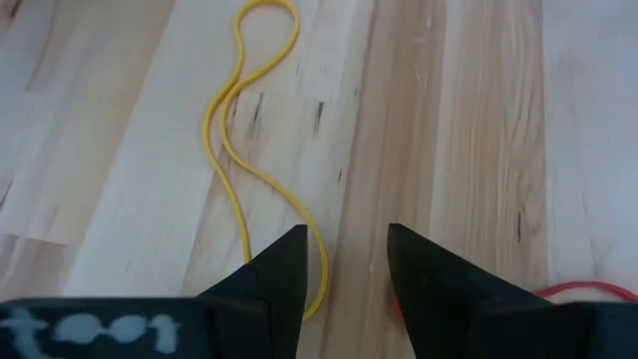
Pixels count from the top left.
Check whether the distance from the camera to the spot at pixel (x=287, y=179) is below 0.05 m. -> no
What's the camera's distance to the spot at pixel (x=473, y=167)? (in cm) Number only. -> 12.9
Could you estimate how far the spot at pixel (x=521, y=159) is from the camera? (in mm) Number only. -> 130
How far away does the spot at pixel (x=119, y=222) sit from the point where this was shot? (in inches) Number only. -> 5.0
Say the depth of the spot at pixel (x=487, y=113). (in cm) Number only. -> 13.6
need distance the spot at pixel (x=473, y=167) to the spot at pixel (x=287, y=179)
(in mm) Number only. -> 75
